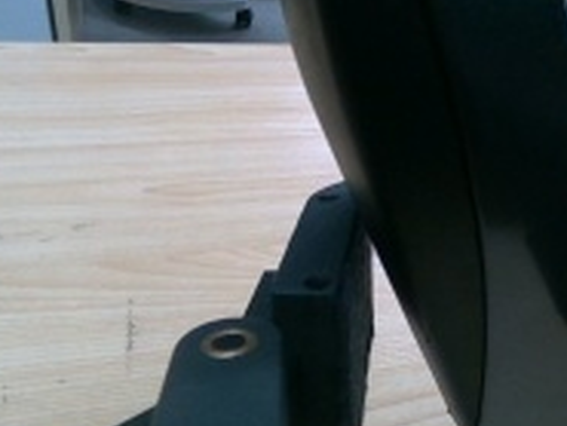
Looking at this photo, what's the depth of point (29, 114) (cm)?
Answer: Estimated at 42.1 cm.
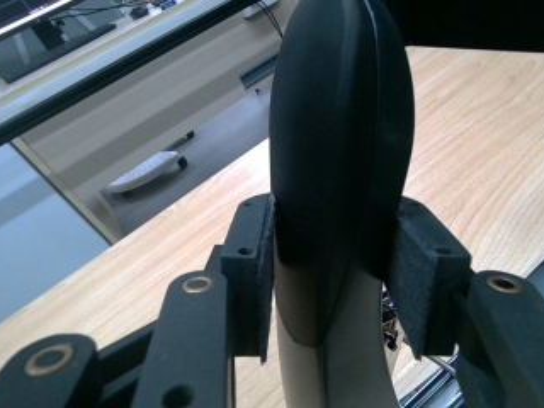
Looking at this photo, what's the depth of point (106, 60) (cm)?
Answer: Estimated at 105.9 cm.
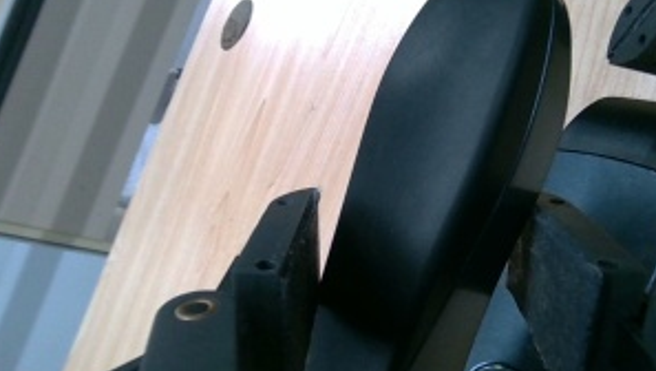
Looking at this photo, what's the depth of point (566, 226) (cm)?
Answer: Estimated at 7.9 cm.
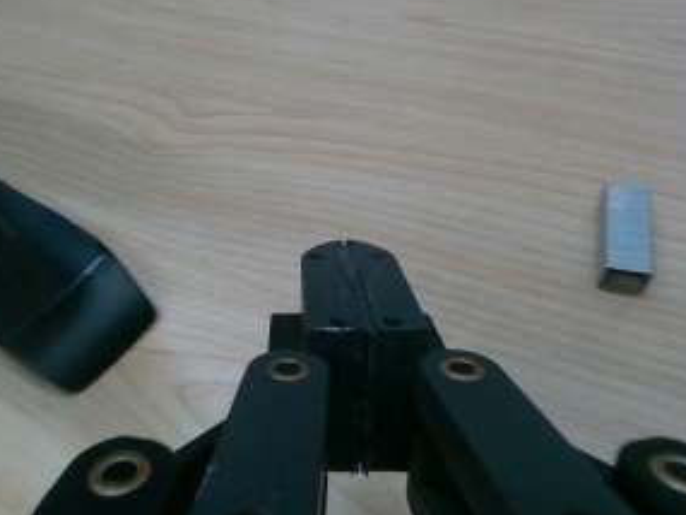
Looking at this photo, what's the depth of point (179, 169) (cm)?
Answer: Estimated at 22.3 cm.
